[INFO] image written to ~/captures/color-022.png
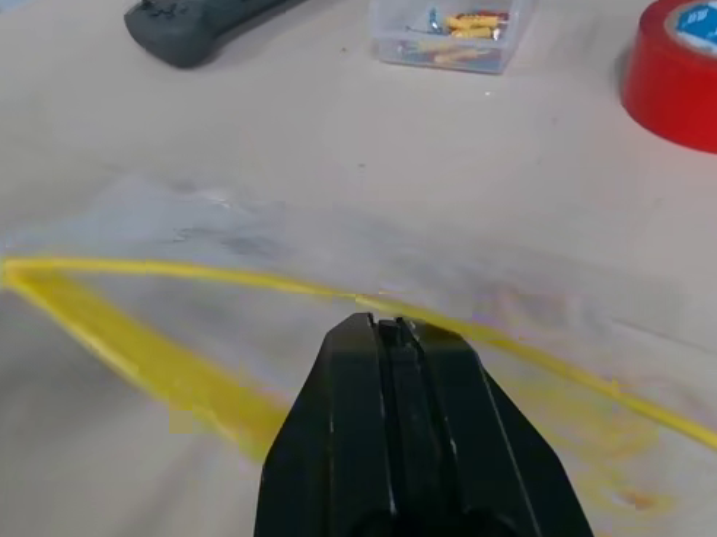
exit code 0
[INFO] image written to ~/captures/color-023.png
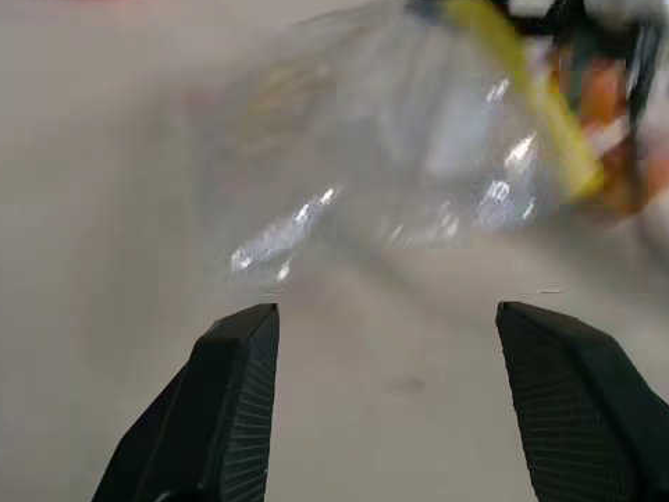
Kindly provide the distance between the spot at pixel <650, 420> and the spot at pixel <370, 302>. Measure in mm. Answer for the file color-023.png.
188mm

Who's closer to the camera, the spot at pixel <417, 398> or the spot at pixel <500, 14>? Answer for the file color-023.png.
the spot at pixel <417, 398>

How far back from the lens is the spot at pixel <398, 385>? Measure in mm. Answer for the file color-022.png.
71mm

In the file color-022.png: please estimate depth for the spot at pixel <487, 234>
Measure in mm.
277mm

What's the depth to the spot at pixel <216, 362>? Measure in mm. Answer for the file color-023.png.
74mm

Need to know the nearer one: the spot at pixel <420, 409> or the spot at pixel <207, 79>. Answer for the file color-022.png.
the spot at pixel <420, 409>

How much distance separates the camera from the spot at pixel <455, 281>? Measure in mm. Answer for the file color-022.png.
257mm

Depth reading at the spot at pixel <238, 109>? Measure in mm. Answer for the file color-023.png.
319mm

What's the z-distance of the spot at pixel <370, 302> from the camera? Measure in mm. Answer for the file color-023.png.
250mm

